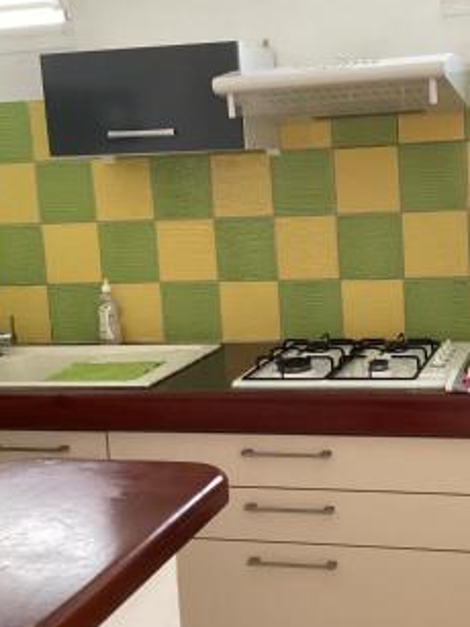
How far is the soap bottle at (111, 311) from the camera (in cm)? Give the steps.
Edges: (106, 278), (109, 344)
Real size ≈ 20.4 cm
Size in pixels = √((109 - 106)² + (344 - 278)²) = 66 px
Focal length ≈ 930 px
Depth = focal length · real size / size in pixels = 930 · 20.4 / 66 = 287.5 cm
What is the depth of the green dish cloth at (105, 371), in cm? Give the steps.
Edges: (50, 380), (161, 362)
Real size ≈ 31.8 cm
Size in pixels = √((161 - 50)² + (380 - 362)²) = 112 px
Depth = focal length · real size / size in pixels = 930 · 31.8 / 112 = 264.1 cm
